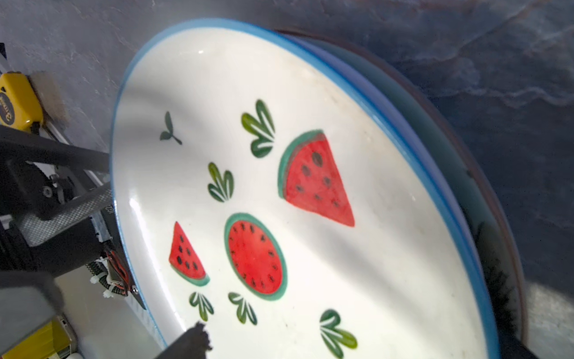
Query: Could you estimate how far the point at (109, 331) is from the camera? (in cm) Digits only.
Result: 50.7
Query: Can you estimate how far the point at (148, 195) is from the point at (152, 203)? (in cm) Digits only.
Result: 0.5
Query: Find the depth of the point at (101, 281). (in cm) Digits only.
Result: 44.2
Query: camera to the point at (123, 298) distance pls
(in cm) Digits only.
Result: 41.7
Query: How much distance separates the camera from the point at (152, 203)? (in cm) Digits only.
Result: 19.5
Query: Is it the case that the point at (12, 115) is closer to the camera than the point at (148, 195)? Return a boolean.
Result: false
